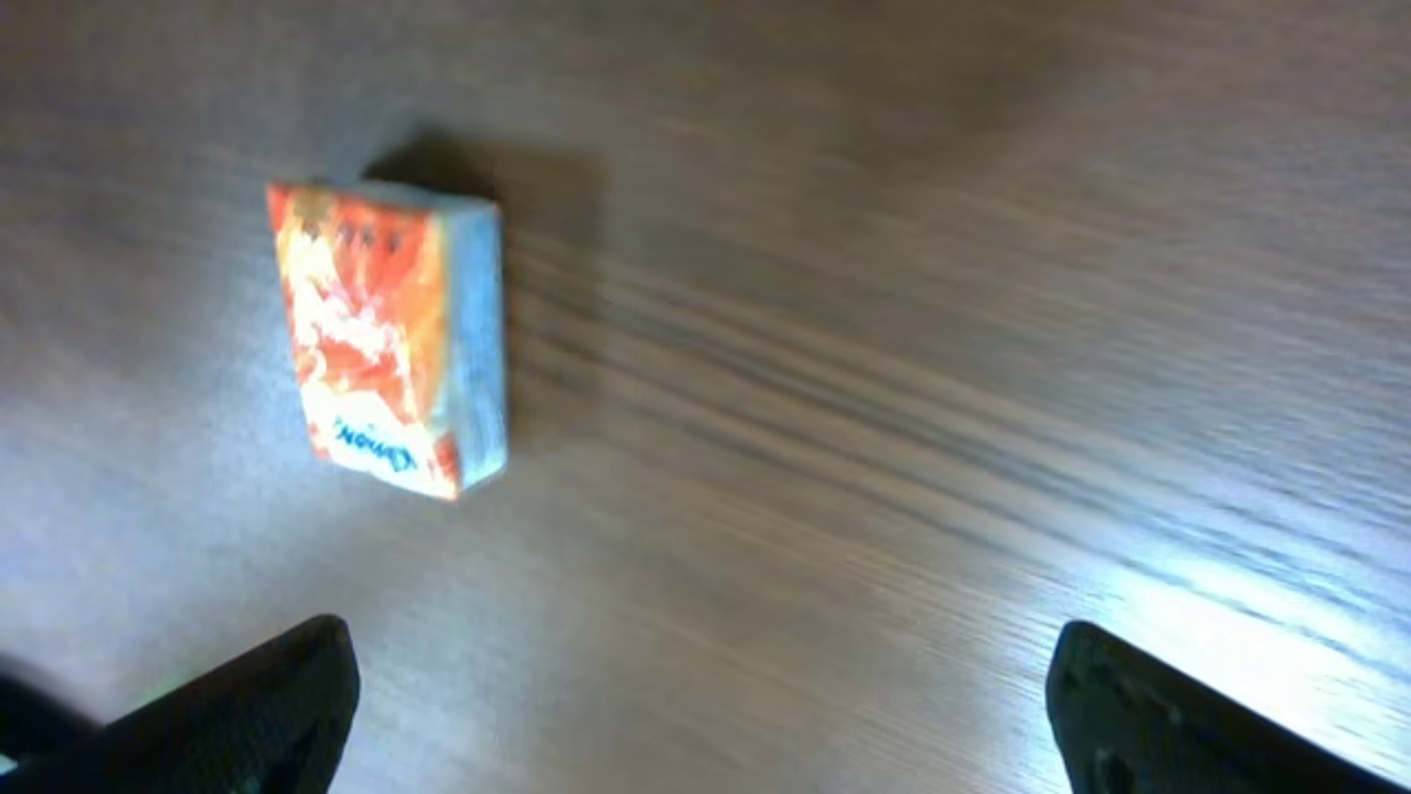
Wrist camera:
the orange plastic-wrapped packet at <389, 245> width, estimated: 5.2 cm
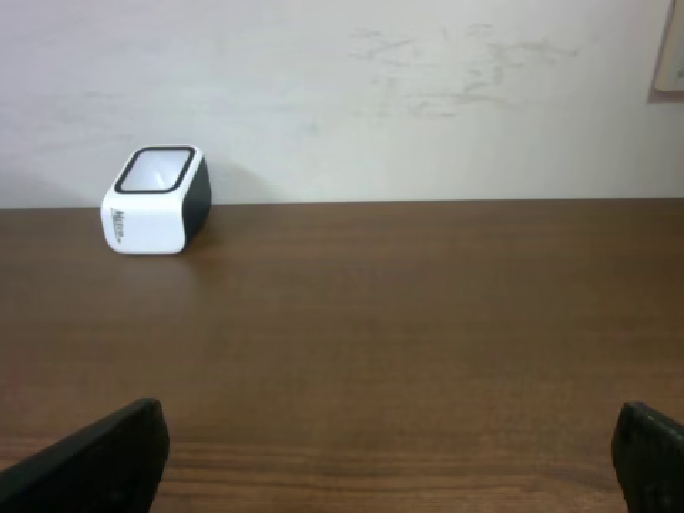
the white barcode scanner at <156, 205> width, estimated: 11.6 cm
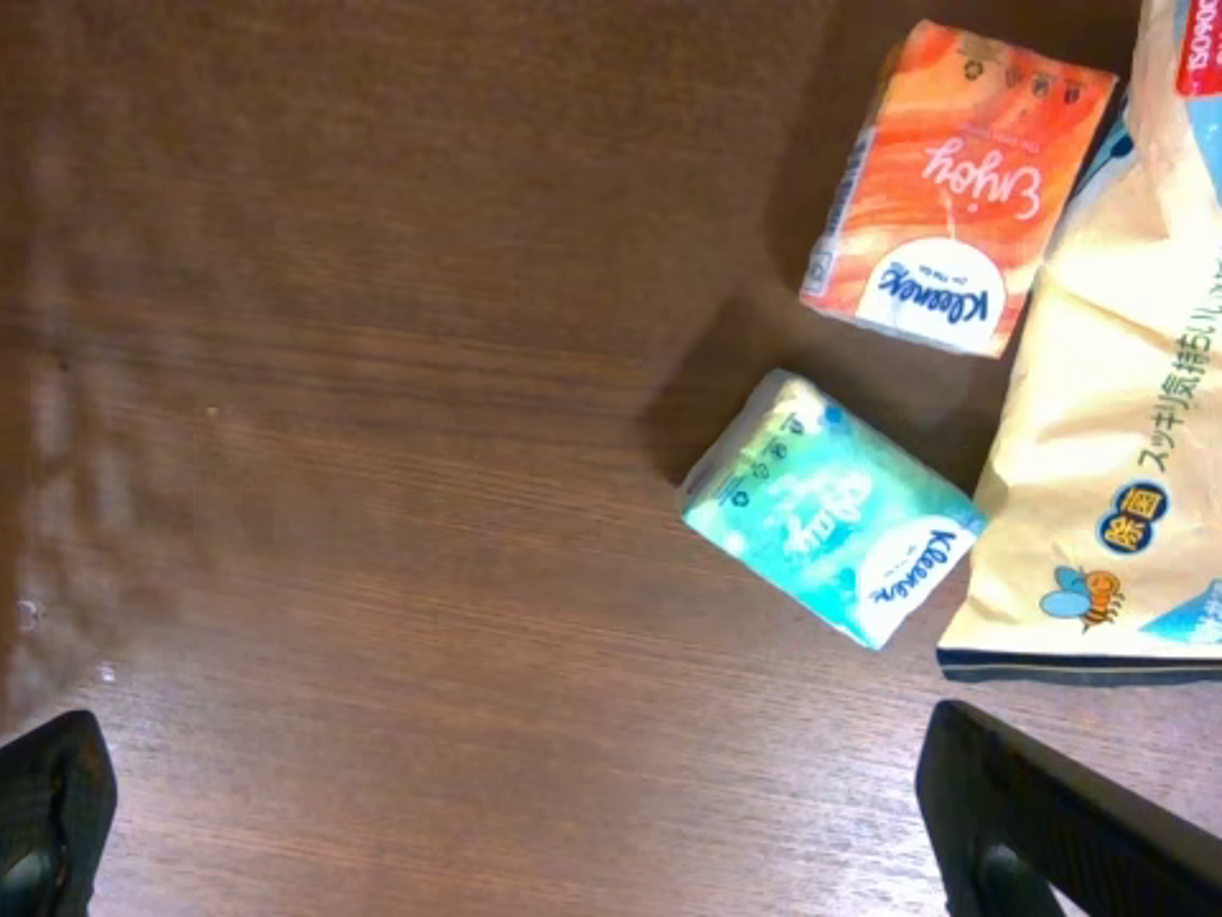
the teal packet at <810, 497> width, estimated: 5.3 cm
